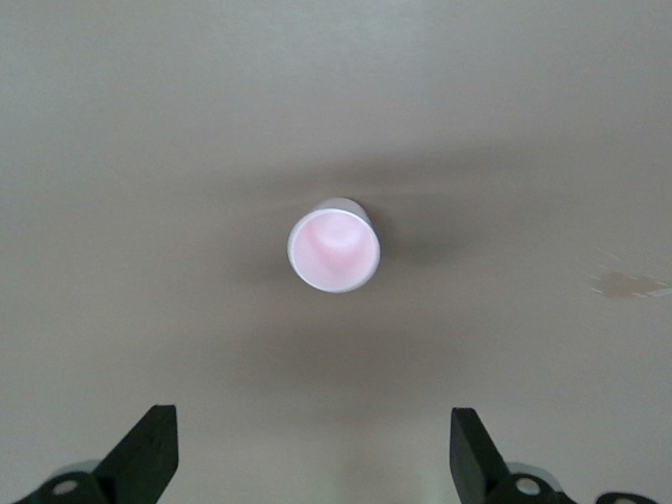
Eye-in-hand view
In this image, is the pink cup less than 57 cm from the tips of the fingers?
yes
